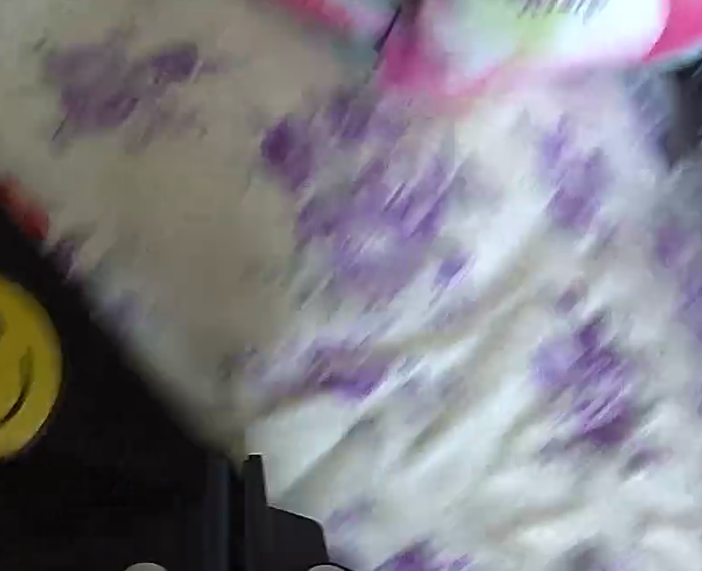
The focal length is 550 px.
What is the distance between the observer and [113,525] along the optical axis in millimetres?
103

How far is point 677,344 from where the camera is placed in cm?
19.6

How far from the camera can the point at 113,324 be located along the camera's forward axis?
116 mm

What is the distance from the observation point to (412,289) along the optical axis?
15.2 cm

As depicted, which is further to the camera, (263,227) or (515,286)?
(515,286)

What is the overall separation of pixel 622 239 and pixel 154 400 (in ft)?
0.618

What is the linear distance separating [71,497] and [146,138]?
95mm

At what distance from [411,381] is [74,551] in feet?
0.314

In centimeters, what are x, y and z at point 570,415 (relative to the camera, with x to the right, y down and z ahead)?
(7.3, 3.9, 16.2)

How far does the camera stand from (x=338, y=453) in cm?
13.1

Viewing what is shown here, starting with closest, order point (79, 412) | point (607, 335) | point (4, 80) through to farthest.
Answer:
point (79, 412)
point (4, 80)
point (607, 335)

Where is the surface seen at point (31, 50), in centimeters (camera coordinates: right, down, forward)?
(-9.8, -7.9, 14.0)

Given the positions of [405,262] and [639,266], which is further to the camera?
[639,266]

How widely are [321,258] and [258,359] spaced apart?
31 mm

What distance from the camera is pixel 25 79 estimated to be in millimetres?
134

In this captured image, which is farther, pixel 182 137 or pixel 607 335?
pixel 607 335

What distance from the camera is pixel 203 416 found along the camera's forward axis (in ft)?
0.393

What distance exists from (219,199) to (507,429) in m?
0.104

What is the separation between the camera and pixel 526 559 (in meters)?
0.139

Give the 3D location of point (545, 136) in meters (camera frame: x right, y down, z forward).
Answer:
(0.078, -0.058, 0.197)

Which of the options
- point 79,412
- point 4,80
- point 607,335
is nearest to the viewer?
point 79,412

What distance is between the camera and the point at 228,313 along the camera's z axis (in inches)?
4.94

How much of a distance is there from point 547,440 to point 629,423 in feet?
0.135
